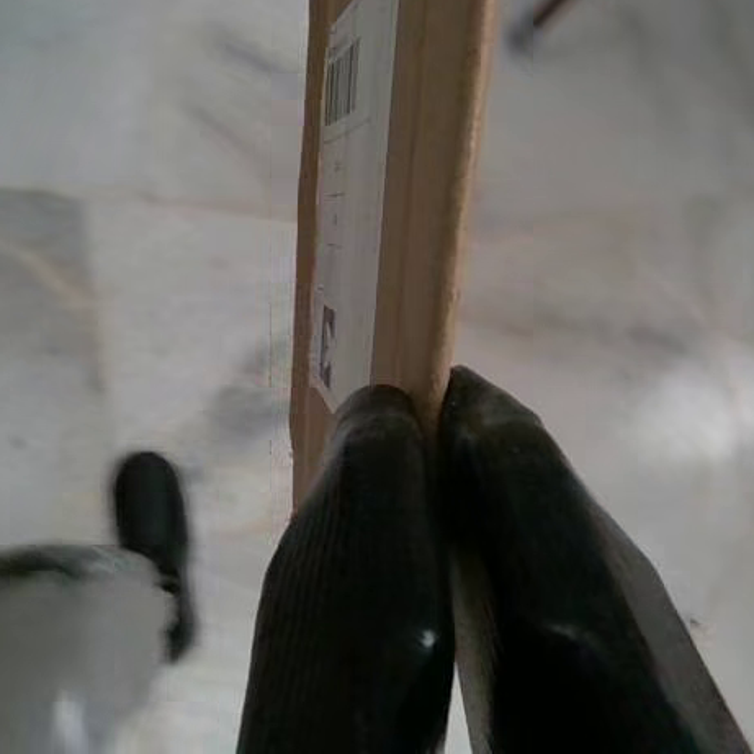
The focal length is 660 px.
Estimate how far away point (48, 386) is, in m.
0.654
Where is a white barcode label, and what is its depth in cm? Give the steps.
Position in the image: (341, 92)
Opposite edges: (339, 120), (343, 50)
Size in the image = √((343 - 339)² + (120 - 50)²) = 70 px
Physical size ≈ 1.6 cm
Depth = focal length × physical size / size in the image = 660 × 1.6 / 70 = 15.1 cm
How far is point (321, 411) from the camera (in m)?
0.178
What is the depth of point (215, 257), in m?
0.682
